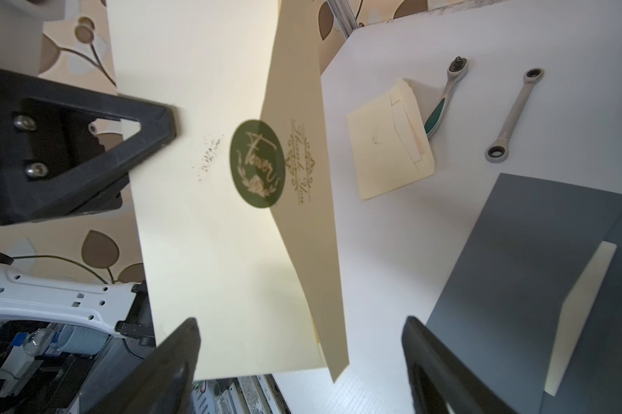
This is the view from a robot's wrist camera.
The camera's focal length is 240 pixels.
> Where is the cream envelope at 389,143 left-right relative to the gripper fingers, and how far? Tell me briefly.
Close to 152 mm to the right.
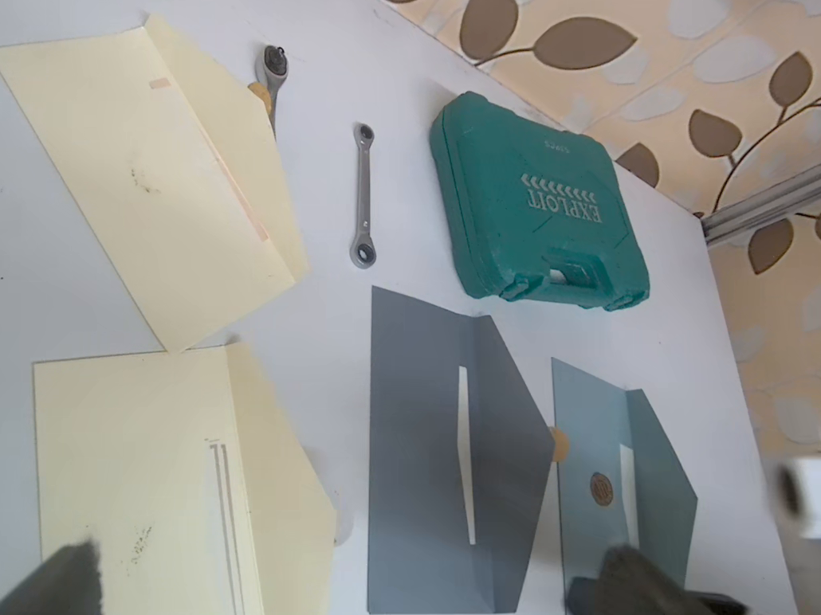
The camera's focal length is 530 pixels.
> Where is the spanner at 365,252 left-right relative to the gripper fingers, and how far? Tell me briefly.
Close to 13 mm to the right.
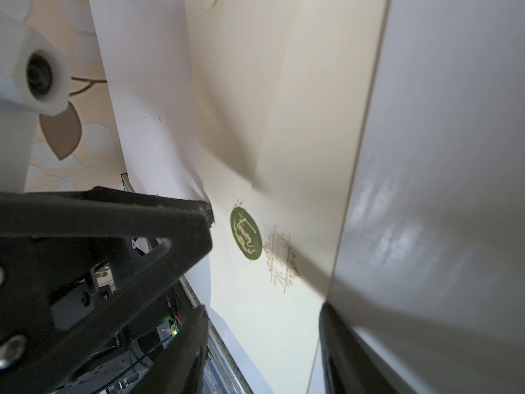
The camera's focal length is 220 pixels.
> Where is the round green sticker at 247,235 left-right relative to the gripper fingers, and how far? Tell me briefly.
Close to 9 mm to the left.
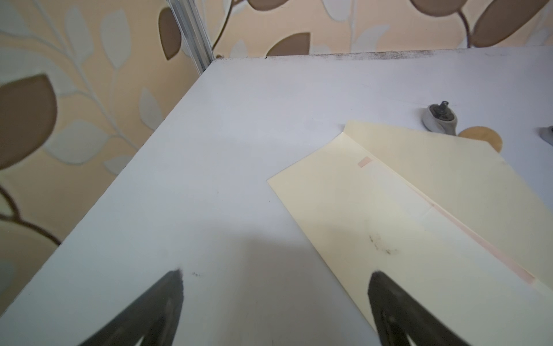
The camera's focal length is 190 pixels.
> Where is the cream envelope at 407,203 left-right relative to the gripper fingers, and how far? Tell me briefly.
Close to 120 mm to the right.
